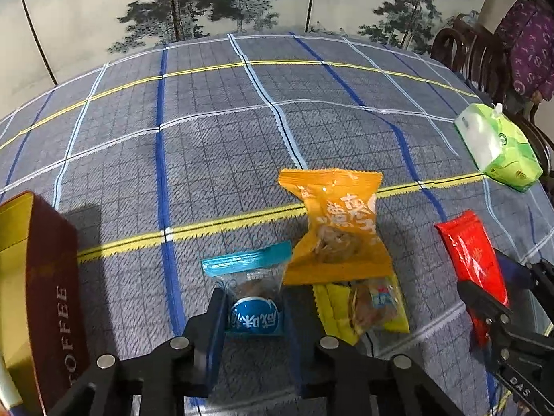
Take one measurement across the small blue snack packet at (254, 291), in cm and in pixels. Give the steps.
Actual span ≈ 4.1 cm
Endpoints: (246, 251), (264, 334)
Span in the image = √((264 − 246)² + (334 − 251)²) = 85 px
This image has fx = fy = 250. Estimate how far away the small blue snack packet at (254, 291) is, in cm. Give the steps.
Depth = focal length × actual span ÷ span in the image = 250 × 4.1 ÷ 85 = 12.1 cm
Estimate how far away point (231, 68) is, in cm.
24.5
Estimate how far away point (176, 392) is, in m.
0.056
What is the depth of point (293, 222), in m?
0.157
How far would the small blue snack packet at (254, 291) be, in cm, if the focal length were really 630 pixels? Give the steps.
Depth = focal length × actual span ÷ span in the image = 630 × 4.1 ÷ 85 = 30.4 cm
